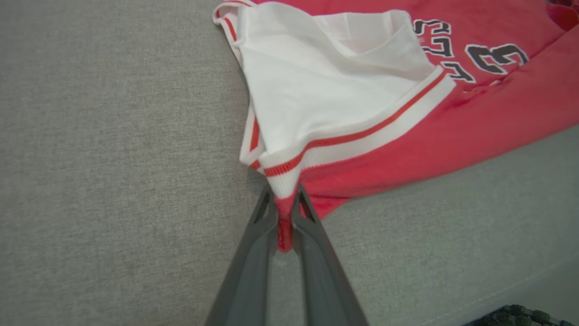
What's the distance from my viewpoint to the point at (311, 175)? Use mm. No need to be exact.

129 mm

Tell me if the point at (427, 249) is nearer to the camera than 70 mm. Return a boolean.

False

How far away from the viewer does the point at (81, 88) sit? Use mm. No need to be exact.

140 mm

I want the depth gap: how far behind the point at (180, 309) is the point at (420, 294)? Use mm. No need to be exact.

22 mm

distance the point at (214, 275) and the point at (45, 125)
Use mm. No need to be exact.

135 mm

What's the range from the camera to the point at (45, 125)? Use mm. No need to be exact.

127 mm

Between the point at (180, 309) and the point at (427, 249), what's the distance? Use mm. No need to be exact.

148 mm

What distance separates the point at (311, 175) from the point at (81, 88)? Use mm. No need to be exact.

158 mm

